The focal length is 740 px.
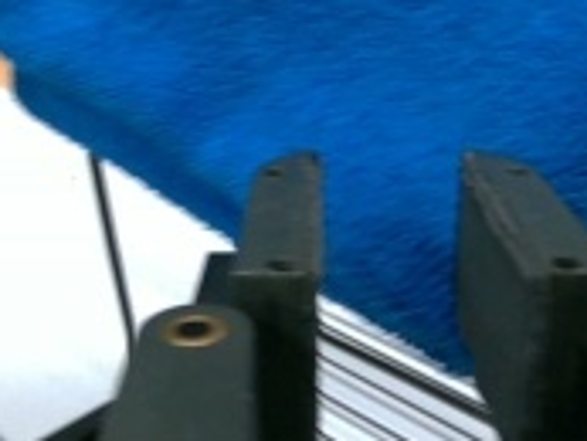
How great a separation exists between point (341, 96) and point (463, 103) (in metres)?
0.024

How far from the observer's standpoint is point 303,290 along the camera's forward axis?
2.86 inches

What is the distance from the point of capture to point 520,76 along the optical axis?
0.413 ft

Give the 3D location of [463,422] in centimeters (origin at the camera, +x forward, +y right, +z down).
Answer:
(37.0, 8.4, 9.9)

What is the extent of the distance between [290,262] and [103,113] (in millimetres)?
109

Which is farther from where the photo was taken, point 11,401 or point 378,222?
point 11,401

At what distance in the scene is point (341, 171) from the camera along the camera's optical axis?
0.139 meters

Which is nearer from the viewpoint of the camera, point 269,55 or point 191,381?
point 191,381

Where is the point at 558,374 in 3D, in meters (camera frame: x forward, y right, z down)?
(0.072, 0.026, 0.015)

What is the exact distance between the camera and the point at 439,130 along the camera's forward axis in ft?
0.432

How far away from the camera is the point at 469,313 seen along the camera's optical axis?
91 millimetres

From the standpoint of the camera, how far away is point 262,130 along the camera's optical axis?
0.149 m

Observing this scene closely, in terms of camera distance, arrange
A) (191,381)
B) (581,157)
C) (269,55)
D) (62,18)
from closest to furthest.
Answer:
(191,381) → (581,157) → (269,55) → (62,18)

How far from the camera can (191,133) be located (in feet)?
0.513

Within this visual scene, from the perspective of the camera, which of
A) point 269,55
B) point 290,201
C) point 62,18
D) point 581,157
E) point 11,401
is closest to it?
point 290,201

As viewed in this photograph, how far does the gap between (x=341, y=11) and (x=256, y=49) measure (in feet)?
0.064

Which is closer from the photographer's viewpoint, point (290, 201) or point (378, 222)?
point (290, 201)

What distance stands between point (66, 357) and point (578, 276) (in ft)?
1.227

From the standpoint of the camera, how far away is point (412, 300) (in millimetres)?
117

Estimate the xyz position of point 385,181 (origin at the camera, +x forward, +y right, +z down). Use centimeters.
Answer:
(13.4, 1.7, -0.7)

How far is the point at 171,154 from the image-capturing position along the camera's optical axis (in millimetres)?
161

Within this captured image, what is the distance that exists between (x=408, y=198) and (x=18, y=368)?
327 mm

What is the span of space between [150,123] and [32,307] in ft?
1.002
